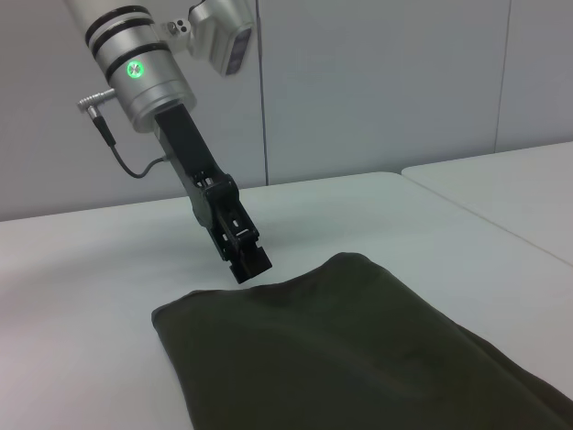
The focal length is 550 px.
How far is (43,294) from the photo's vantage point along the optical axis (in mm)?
524

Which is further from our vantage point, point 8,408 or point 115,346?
point 115,346

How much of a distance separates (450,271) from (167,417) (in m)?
0.30

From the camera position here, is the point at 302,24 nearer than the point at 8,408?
No

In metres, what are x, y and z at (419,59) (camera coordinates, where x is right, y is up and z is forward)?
(0.193, 0.227, 0.812)

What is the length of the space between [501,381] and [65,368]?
310 mm

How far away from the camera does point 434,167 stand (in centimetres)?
84.2

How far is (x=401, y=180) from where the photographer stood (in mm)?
795

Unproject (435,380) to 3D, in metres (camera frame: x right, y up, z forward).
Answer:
(0.098, -0.109, 0.366)

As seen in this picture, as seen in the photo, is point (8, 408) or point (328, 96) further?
point (328, 96)

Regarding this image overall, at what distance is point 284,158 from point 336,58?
15.7 cm

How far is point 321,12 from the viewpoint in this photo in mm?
747

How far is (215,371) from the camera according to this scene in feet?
1.28

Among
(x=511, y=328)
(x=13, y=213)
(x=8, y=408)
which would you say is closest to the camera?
(x=8, y=408)

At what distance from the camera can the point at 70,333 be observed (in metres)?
0.46

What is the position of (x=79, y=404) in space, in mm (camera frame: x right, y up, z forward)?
(-139, -128, 379)

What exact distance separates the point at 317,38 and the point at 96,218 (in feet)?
1.23

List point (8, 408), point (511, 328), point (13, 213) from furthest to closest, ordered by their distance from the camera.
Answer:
point (13, 213), point (511, 328), point (8, 408)

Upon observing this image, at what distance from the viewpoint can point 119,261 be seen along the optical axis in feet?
1.92

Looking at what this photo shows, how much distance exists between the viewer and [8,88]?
668mm

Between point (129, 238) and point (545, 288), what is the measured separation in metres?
0.44

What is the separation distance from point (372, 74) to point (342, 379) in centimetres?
53.5

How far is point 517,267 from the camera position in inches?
20.87
